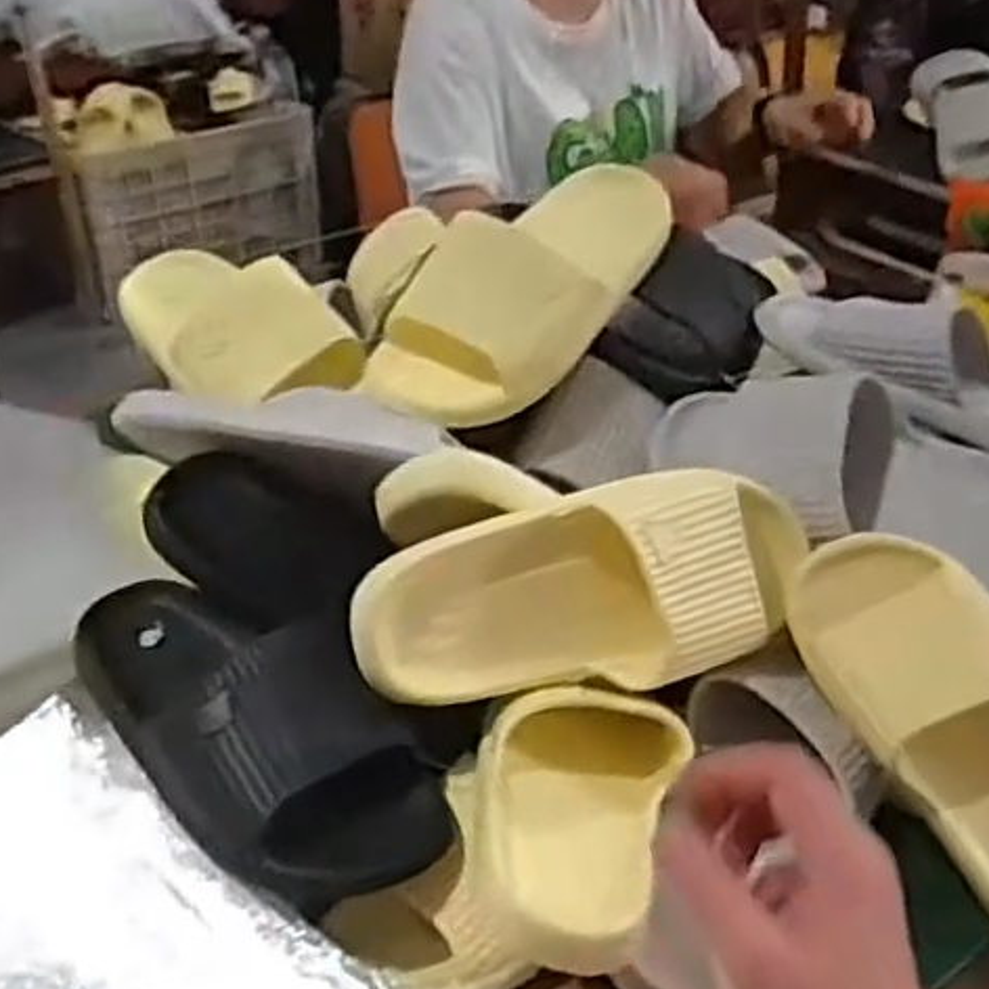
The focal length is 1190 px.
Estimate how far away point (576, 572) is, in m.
0.60
